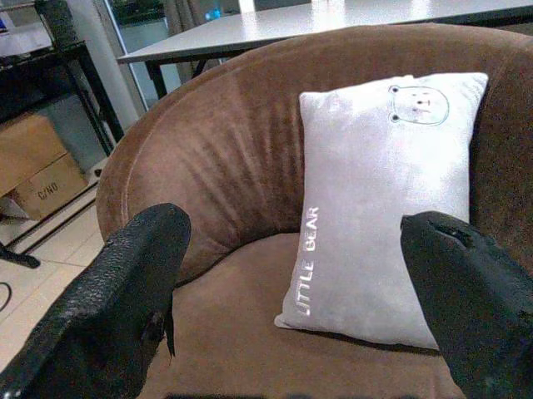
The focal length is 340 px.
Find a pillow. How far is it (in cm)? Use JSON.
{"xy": [387, 140], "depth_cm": 46.5}
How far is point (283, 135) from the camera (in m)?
0.659
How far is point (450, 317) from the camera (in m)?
0.078
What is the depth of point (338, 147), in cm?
49.4
